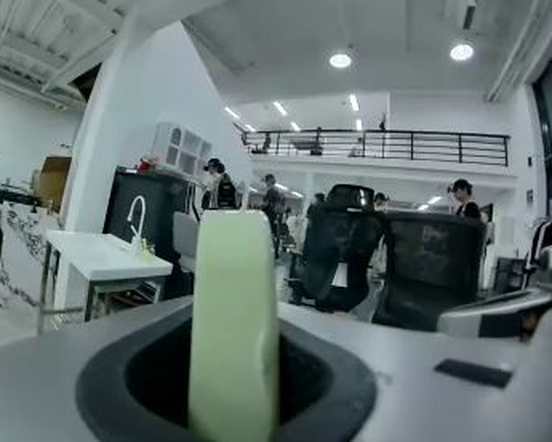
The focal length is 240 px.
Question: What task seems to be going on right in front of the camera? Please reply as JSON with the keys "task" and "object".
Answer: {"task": "possibly handling or placing an object at a dark-rimmed opening", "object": "pale green upright object"}

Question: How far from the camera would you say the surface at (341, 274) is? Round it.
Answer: The depth is 1.6 m.

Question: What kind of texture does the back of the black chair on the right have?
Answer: A mesh texture

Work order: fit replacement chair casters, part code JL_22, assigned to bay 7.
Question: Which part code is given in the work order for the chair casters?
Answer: The part code for the chair casters is JL_22.

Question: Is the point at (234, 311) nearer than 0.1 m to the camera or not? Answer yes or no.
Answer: yes

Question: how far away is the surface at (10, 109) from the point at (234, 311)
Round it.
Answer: 5.1 m or so.

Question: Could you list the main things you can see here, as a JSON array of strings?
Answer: ["pale green upright object", "black office chairs", "white sink with a curved faucet", "people", "white cabinet", "upper level with a black railing", "ceiling lights", "grey surface"]

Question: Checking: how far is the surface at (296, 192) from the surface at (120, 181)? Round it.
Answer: It comes to 5.5 m.

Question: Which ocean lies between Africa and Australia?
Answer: The Indian Ocean lies between Africa and Australia.

